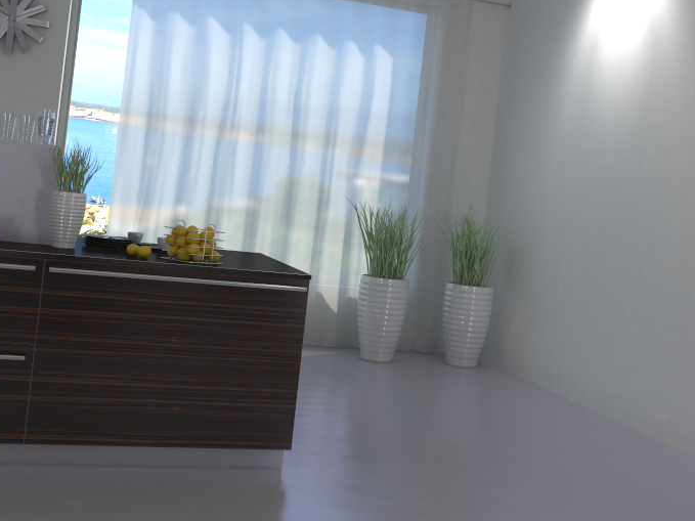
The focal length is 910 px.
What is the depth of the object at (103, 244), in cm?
436.5
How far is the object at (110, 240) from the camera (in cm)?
436.6
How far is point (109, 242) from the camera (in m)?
4.355
